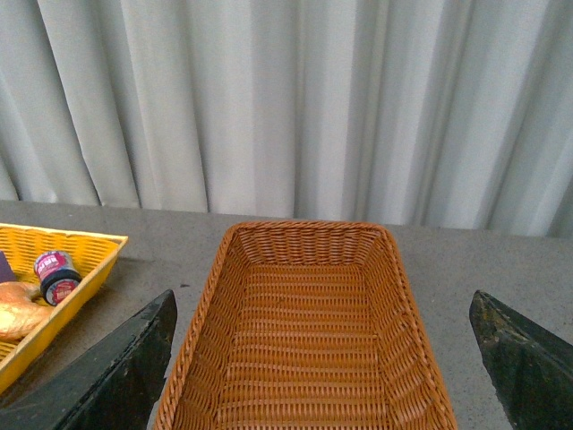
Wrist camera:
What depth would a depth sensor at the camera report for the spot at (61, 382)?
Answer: Estimated at 65 mm.
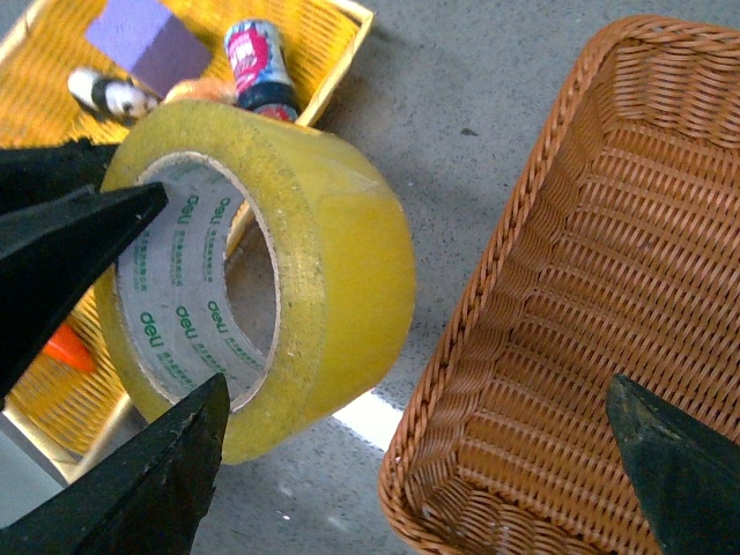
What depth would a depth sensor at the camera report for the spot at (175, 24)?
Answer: Estimated at 358 mm.
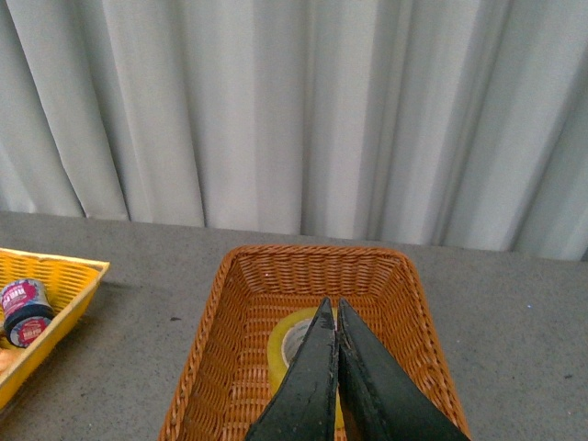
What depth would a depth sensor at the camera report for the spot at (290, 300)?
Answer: Estimated at 488 mm.
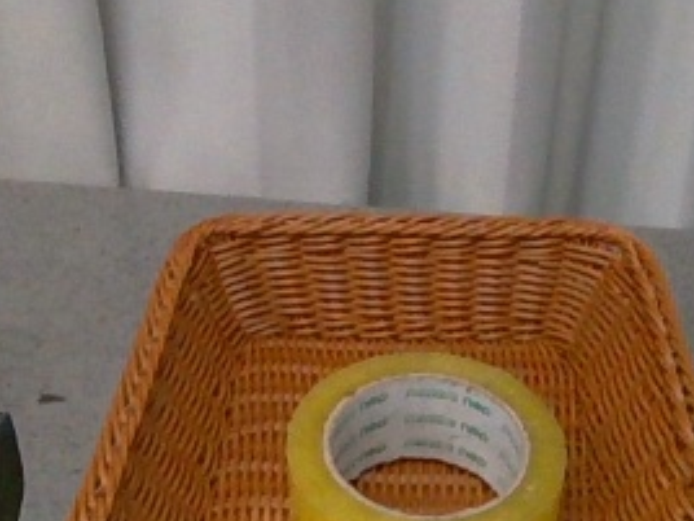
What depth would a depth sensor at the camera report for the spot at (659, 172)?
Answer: Estimated at 672 mm.
